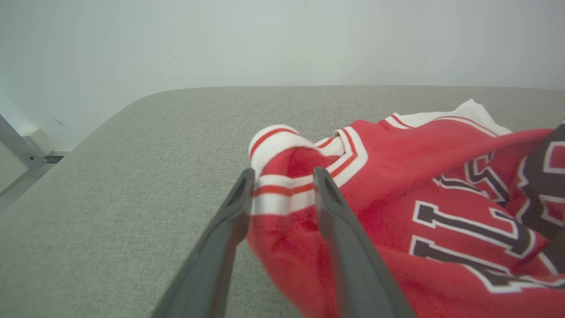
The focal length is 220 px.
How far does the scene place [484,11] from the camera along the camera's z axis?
430 mm

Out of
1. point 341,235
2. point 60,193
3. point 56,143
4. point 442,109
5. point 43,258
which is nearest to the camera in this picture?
point 341,235

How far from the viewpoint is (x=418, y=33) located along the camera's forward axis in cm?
46.5

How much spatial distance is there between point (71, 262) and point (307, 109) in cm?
27.8

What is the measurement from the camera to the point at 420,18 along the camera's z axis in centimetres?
44.9

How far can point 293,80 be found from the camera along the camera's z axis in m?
0.54

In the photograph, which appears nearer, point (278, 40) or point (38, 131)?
point (278, 40)

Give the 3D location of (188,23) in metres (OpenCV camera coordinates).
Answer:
(-0.205, -0.295, 0.484)

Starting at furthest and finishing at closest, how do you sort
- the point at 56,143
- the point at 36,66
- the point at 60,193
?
the point at 56,143 → the point at 36,66 → the point at 60,193

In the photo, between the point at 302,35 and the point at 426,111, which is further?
the point at 302,35

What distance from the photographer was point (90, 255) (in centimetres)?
16.0

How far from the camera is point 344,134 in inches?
7.83

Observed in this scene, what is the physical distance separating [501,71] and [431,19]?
0.22 meters

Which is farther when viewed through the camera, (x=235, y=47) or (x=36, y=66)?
(x=36, y=66)

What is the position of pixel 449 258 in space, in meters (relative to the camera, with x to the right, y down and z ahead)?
(0.092, 0.055, 0.117)

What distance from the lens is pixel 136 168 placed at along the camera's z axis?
23.2 centimetres

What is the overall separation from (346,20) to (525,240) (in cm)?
47.7

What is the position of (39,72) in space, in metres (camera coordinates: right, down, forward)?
(-0.673, -0.240, 0.579)

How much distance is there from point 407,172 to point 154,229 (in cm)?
19.4

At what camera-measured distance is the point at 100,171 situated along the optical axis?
0.775 feet

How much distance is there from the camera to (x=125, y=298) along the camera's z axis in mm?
137

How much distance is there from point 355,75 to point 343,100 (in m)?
0.25

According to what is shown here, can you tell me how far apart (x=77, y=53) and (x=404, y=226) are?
0.78 meters
